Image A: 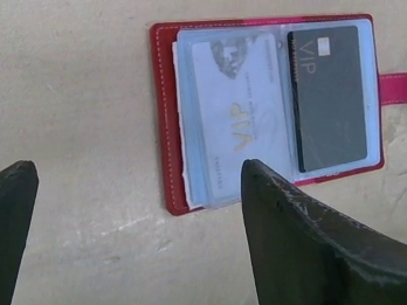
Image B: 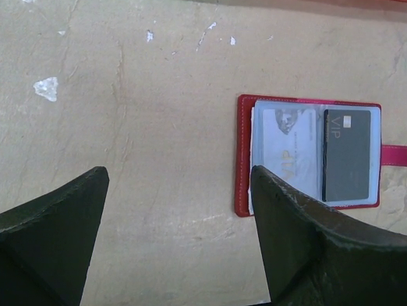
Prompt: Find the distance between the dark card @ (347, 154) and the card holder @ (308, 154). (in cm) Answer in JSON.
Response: {"answer_cm": 4.4}

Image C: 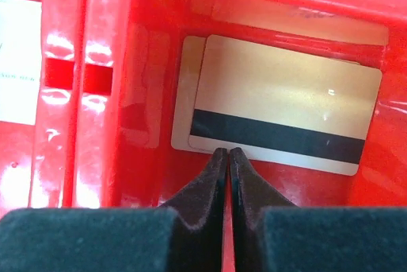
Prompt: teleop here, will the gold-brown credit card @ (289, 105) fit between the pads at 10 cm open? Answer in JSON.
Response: {"answer": true}

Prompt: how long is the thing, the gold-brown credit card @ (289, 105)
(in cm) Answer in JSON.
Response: {"answer_cm": 9.5}

